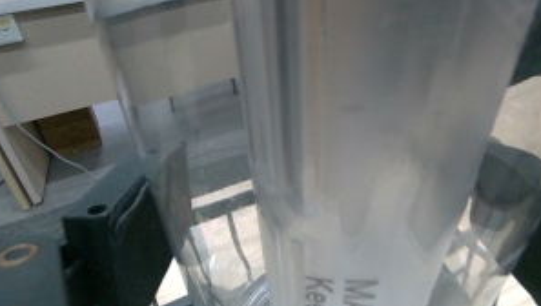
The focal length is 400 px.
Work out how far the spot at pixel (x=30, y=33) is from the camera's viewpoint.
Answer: 125.4 cm
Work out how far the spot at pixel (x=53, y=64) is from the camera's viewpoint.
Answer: 132.3 cm
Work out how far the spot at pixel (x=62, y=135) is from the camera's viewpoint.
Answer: 172.3 cm
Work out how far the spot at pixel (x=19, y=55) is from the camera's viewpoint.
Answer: 127.3 cm
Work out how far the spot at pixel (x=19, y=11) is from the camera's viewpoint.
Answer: 121.3 cm
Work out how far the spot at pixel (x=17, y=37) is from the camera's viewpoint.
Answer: 123.7 cm
